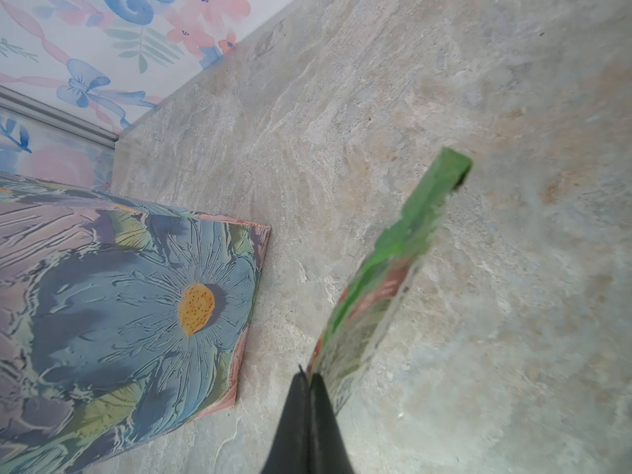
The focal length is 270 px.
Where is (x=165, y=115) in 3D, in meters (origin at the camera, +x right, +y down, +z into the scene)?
(-0.285, -0.216, 0.497)

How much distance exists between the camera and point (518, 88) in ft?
0.68

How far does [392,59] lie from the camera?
0.27 m

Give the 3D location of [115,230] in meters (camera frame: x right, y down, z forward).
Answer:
(-0.133, -0.004, 0.173)

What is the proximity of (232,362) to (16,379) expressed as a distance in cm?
17.4

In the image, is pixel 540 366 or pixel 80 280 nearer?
pixel 80 280

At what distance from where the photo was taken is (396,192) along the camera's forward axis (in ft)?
0.81

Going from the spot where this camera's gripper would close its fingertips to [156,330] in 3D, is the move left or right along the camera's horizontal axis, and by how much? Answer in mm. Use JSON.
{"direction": "left", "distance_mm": 105}

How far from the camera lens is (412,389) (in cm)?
21.5

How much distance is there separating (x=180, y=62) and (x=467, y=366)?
579 mm

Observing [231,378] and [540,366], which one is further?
[231,378]

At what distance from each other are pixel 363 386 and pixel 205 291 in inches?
6.21

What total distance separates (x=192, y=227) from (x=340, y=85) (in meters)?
0.21

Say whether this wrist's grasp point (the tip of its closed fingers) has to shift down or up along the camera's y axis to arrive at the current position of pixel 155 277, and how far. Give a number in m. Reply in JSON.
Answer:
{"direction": "up", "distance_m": 0.024}

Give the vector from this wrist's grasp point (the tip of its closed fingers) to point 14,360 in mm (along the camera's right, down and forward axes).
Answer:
(-132, 1, 21)

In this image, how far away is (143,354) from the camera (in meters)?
0.17

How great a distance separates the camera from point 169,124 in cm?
48.3

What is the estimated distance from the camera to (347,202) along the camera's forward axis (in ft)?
0.89

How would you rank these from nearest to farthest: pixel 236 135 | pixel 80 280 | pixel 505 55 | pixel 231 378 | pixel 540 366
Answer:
1. pixel 80 280
2. pixel 540 366
3. pixel 505 55
4. pixel 231 378
5. pixel 236 135

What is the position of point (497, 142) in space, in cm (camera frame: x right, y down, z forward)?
(14.0, -6.8, 21.0)

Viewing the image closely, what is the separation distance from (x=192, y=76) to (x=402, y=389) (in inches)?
22.45

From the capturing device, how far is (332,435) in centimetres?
6.5

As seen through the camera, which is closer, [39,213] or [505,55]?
[39,213]

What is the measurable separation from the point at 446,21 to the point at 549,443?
31.3 cm

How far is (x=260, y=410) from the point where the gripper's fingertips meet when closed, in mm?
240

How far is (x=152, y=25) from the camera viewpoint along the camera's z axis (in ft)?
1.32

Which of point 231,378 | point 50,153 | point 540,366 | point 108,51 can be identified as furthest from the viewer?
point 50,153
